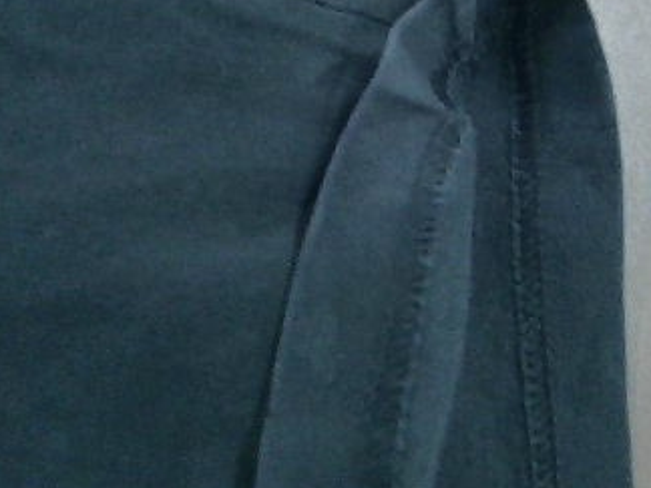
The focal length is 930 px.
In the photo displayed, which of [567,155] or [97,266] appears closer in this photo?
[97,266]

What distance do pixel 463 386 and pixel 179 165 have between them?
6.6 cm

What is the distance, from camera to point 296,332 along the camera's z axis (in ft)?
0.539

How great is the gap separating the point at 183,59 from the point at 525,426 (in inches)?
3.70

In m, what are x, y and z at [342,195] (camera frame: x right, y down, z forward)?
(0.003, -0.009, 0.170)

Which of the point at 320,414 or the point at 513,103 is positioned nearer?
the point at 320,414

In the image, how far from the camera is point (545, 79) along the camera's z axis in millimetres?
184

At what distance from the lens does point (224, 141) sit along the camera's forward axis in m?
0.172

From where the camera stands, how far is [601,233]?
0.180 m

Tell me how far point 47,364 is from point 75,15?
0.216 ft

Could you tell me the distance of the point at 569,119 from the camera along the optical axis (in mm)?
183

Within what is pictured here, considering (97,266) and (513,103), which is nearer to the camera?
(97,266)

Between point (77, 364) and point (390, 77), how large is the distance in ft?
0.249

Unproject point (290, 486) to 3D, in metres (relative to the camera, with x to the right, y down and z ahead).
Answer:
(-0.006, 0.041, 0.161)

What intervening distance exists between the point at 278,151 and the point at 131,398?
5.0 centimetres

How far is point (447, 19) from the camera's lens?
0.590 feet

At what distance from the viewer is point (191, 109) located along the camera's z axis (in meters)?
0.174

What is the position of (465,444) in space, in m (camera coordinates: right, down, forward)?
(0.025, 0.036, 0.170)

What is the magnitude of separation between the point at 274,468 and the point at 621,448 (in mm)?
65

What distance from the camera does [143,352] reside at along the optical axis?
0.158 meters

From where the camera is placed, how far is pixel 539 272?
0.179 metres
